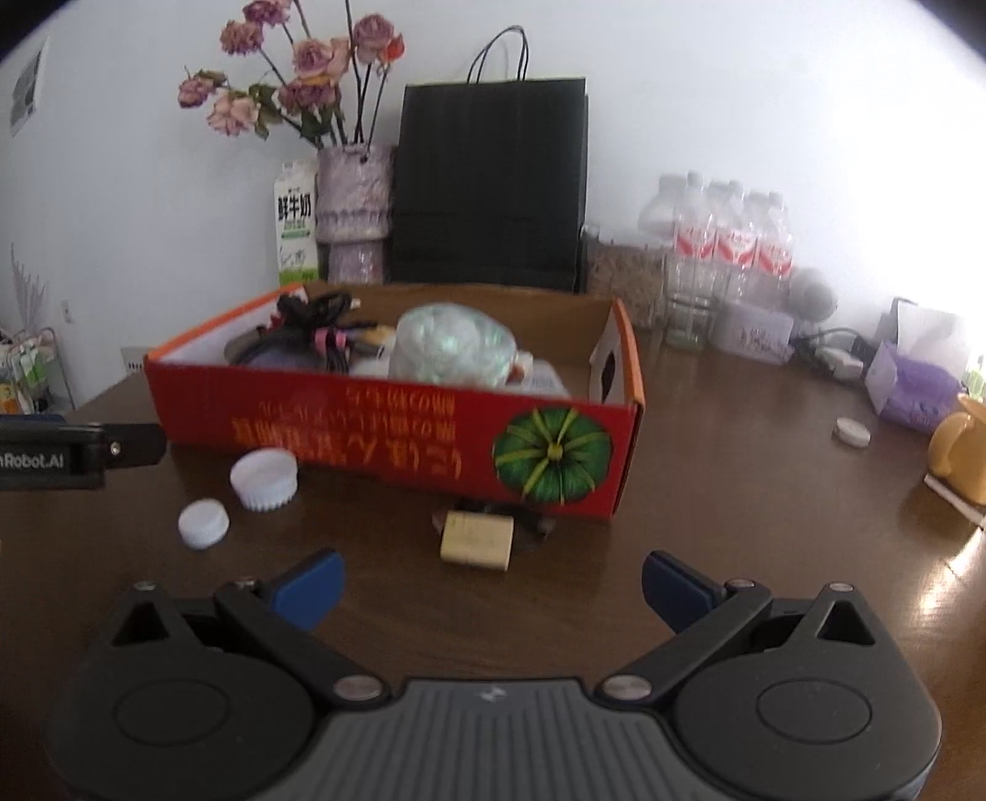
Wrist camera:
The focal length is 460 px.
Q: If the white cap at 265,477 started tipping sideways toward the tan soap bar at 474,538, which side of the white cap at 265,477, right or left as the camera sees it, would need a brace? Return JSON.
A: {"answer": "right"}
Q: In Hebrew reading order, which of the tan soap bar or the white cap at 265,477 would be read last? Return JSON.
A: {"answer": "the white cap"}
